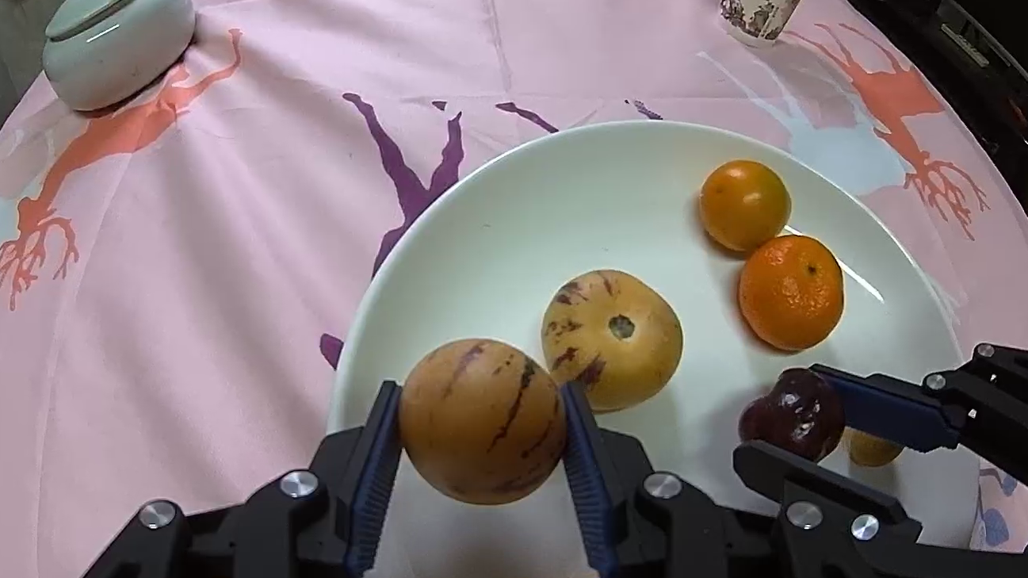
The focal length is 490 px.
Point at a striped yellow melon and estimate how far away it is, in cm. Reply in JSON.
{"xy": [483, 422], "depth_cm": 9.7}
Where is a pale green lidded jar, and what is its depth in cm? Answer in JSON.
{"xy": [118, 35], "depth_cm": 24.6}
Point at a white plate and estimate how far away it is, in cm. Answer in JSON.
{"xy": [510, 209], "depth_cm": 18.2}
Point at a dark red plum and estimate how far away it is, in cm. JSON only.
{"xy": [792, 415], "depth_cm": 11.4}
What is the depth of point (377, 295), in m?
0.152
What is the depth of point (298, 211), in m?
0.215
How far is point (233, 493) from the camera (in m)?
0.145
